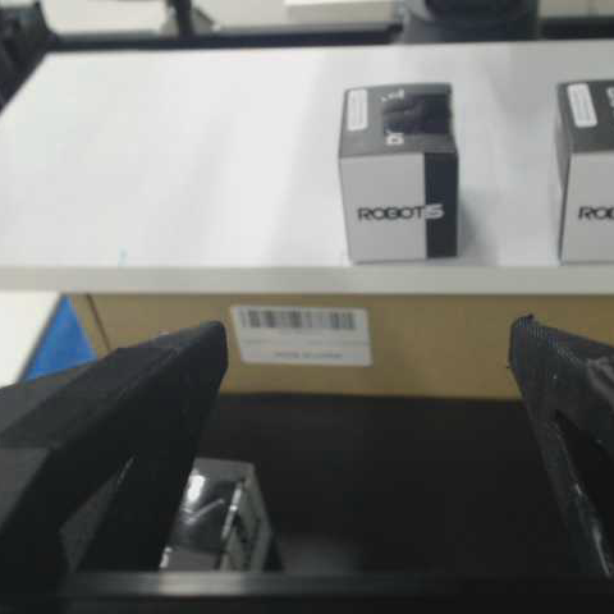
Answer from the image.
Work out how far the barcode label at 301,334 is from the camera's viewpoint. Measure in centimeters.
43
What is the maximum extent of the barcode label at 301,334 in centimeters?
7
